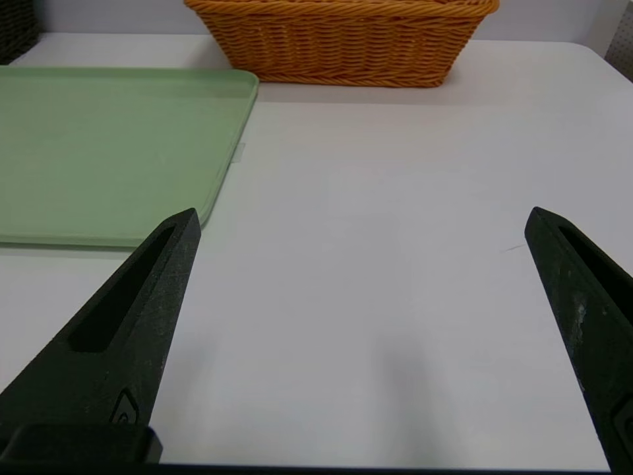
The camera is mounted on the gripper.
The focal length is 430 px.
point [453, 322]-point [22, 113] closer to camera: Point [453, 322].
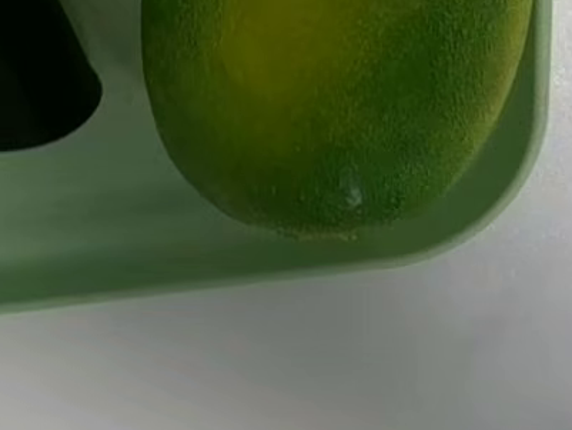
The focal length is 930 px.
point [411, 226]-point [517, 429] closer to camera: Point [411, 226].
